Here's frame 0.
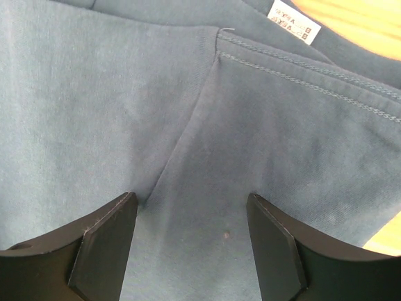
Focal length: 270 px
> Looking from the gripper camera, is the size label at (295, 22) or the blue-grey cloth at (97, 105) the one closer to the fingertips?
blue-grey cloth
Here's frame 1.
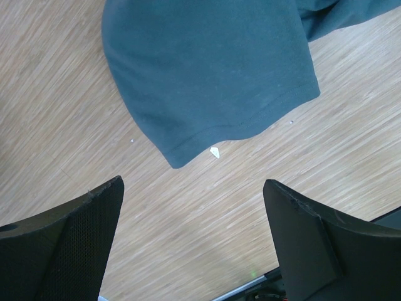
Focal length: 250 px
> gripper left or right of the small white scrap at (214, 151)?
left
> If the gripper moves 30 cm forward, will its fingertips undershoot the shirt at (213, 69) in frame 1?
No.
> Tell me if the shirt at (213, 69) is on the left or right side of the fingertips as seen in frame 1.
right
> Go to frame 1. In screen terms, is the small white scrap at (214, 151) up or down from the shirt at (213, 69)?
down
